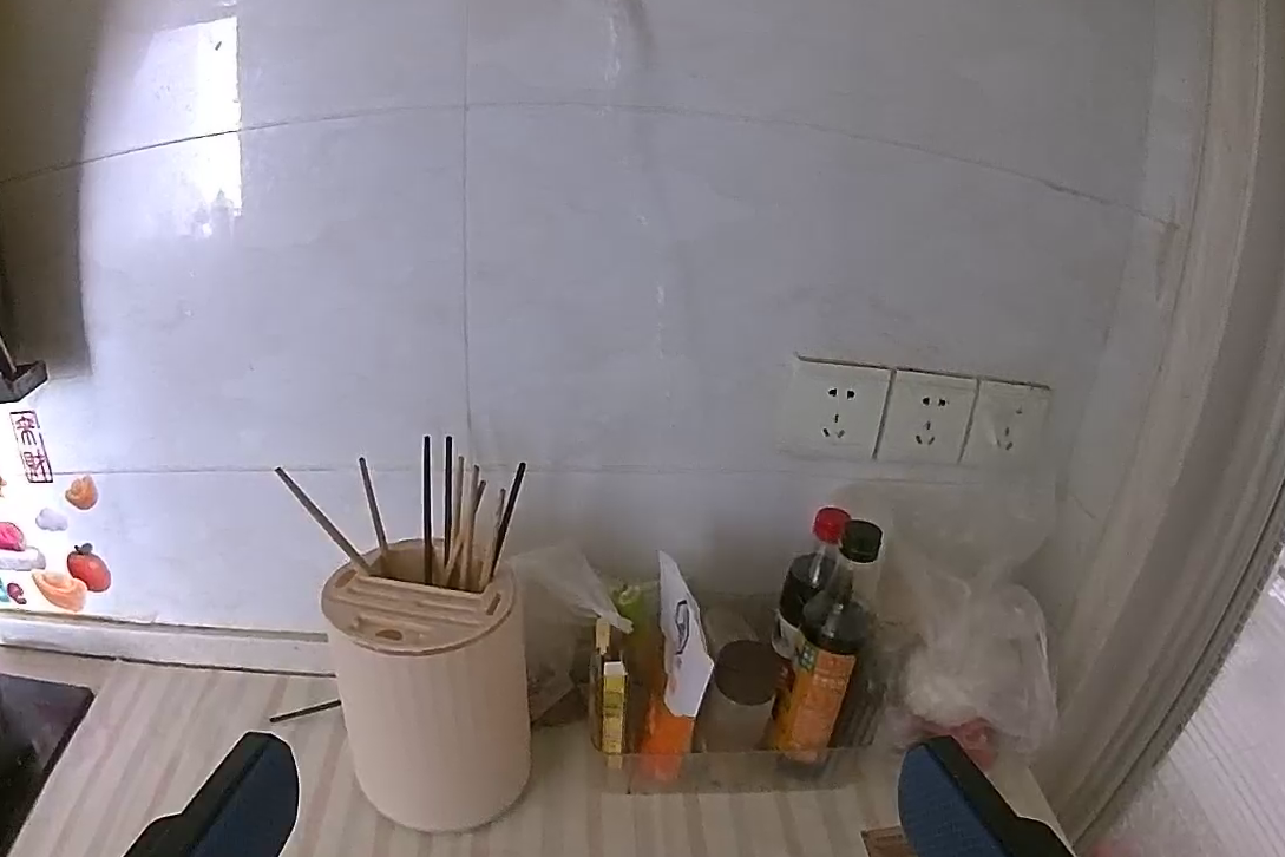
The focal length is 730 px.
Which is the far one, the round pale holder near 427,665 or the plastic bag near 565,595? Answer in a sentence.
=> Depth comparison of the round pale holder near 427,665 and the plastic bag near 565,595: the farther is the plastic bag.
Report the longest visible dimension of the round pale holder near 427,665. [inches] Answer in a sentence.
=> The physical length of the round pale holder near 427,665 comes to roughly 9.4 in.
